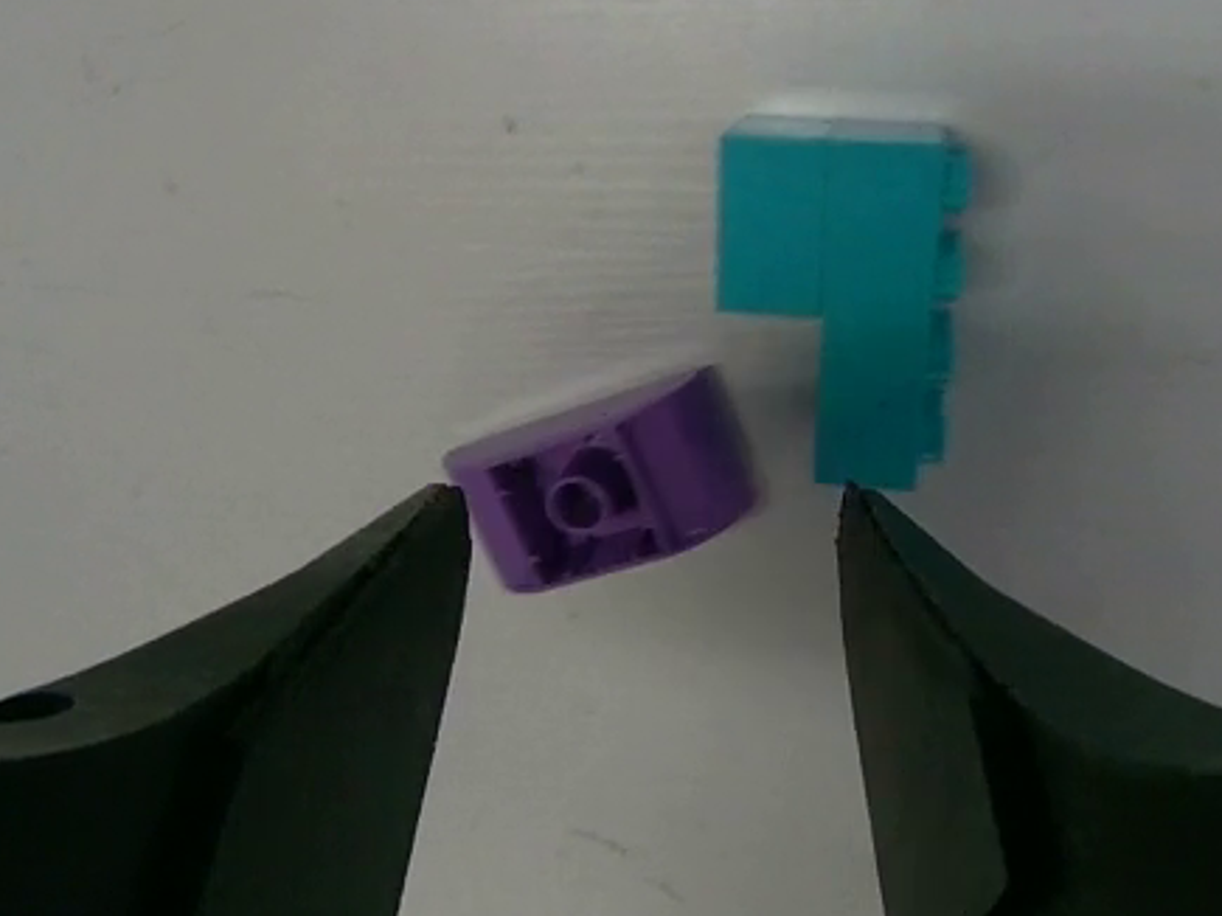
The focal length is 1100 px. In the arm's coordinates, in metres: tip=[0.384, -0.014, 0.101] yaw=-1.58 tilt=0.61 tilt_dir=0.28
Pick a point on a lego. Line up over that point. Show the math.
Lego: at (619, 481)
Going straight down, the gripper lands at: (750, 341)
Offset right in the image ≈ -0.025 m
Offset up in the image ≈ -0.027 m
Image right, in the arm's axes = (cos(yaw), sin(yaw)) = (cos(-1.58), sin(-1.58)) = (-0.009, -1.000)
Image up, in the arm's axes = (-sin(yaw), cos(yaw)) = (1.000, -0.009)
Move = offset right × image right + offset up × image up = -0.025 × (-0.009, -1.000) + (-0.027) × (1.000, -0.009) = (-0.027, 0.025) m
Goal = tip + move = (0.384, -0.014) + (-0.027, 0.025) = (0.357, 0.011) m
Length of the move = √((-0.027)² + 0.025²) = 0.037 m
Lined up already (within 0.02 m)? 0.037 ≥ 0.02, so no
